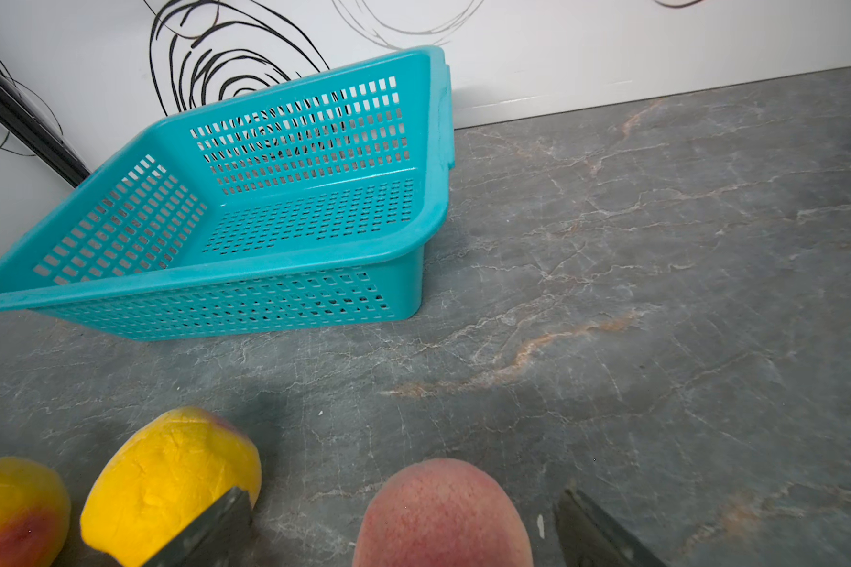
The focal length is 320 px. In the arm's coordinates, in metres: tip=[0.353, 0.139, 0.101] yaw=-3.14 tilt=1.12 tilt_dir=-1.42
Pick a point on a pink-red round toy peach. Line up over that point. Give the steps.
Pink-red round toy peach: pixel (441, 520)
Where the gripper would land: (443, 486)
Offset right in the picture ≈ -0.001 m
Offset up in the picture ≈ -0.010 m
Picture right, in the arm's axes = (cos(yaw), sin(yaw)) = (cos(-3.14), sin(-3.14)) = (-1.000, -0.002)
Picture up, in the arm's axes = (-sin(yaw), cos(yaw)) = (0.002, -1.000)
Move = offset right × picture right + offset up × picture up = -0.001 × (-1.000, -0.002) + (-0.010) × (0.002, -1.000) = (0.001, 0.010) m
New position = tip + move = (0.353, 0.139) + (0.001, 0.010) = (0.354, 0.149) m
Length of the move = √(0.001² + 0.010²) = 0.010 m
Lined up before the move (within 0.02 m)? 0.010 < 0.02, so yes
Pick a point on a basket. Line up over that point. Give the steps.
Basket: pixel (262, 216)
Where the gripper would land: (443, 486)
Offset right in the picture ≈ -0.221 m
Offset up in the picture ≈ 0.279 m
Picture right, in the arm's axes = (cos(yaw), sin(yaw)) = (cos(-3.14), sin(-3.14)) = (-1.000, -0.002)
Picture up, in the arm's axes = (-sin(yaw), cos(yaw)) = (0.002, -1.000)
Move = offset right × picture right + offset up × picture up = -0.221 × (-1.000, -0.002) + 0.279 × (0.002, -1.000) = (0.222, -0.279) m
New position = tip + move = (0.353, 0.139) + (0.222, -0.279) = (0.575, -0.140) m
Length of the move = √(0.222² + (-0.279)²) = 0.357 m
Lined up before the move (within 0.02 m)? 0.357 ≥ 0.02, so no
